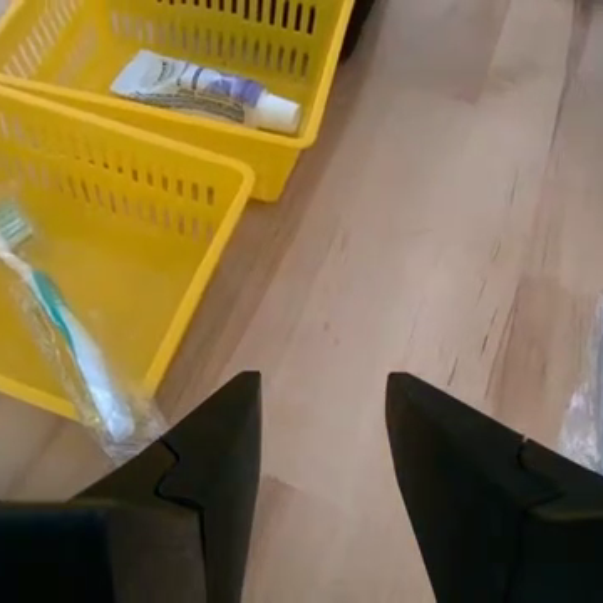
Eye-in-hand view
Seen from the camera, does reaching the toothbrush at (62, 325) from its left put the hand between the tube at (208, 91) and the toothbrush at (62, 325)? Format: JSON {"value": "no"}
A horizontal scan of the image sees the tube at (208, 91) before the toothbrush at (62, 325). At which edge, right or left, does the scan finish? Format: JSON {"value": "left"}
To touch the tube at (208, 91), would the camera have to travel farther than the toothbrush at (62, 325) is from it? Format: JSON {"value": "yes"}
